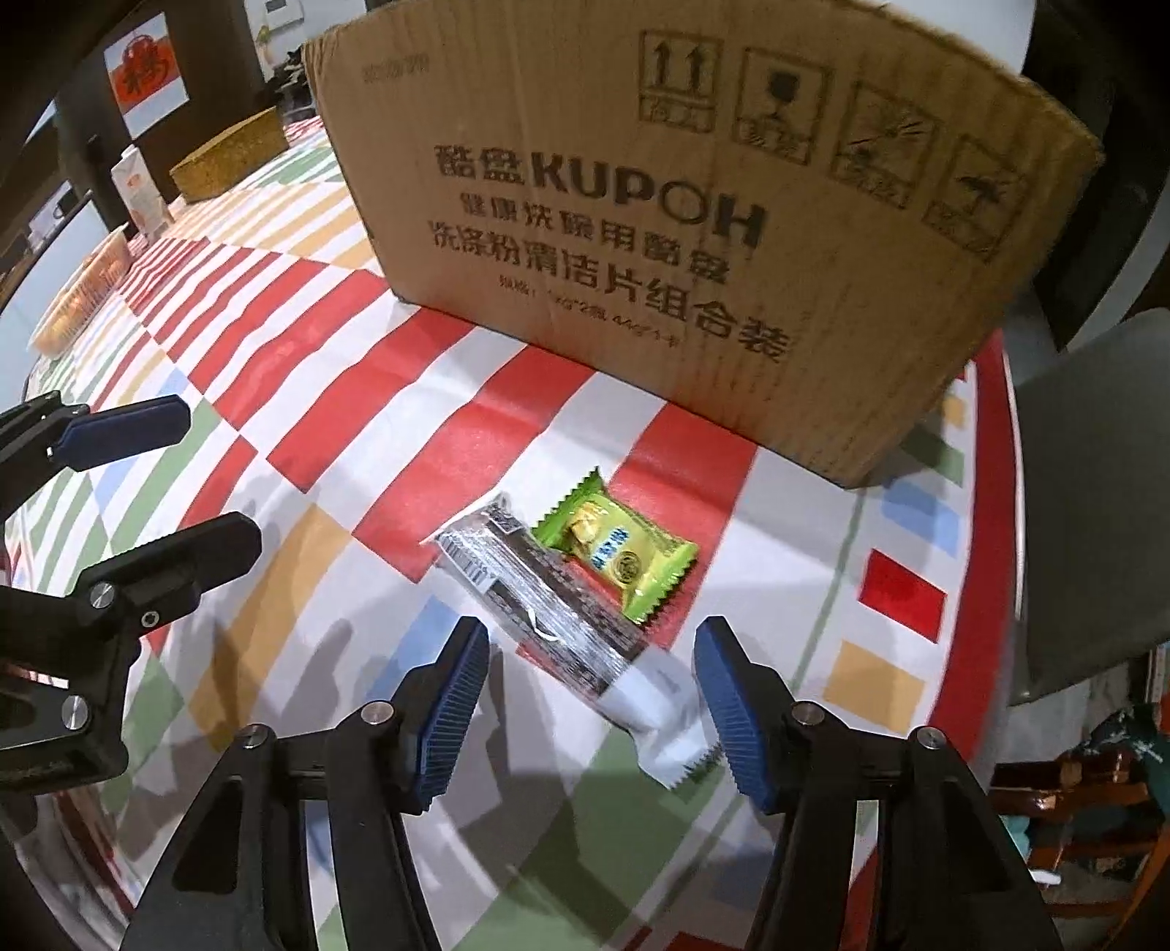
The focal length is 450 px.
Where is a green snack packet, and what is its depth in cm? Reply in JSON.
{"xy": [607, 536], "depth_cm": 13.1}
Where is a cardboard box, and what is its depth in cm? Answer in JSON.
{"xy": [774, 216], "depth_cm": 7.9}
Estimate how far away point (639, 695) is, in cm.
11.0
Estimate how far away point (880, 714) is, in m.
0.116
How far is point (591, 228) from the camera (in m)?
0.110
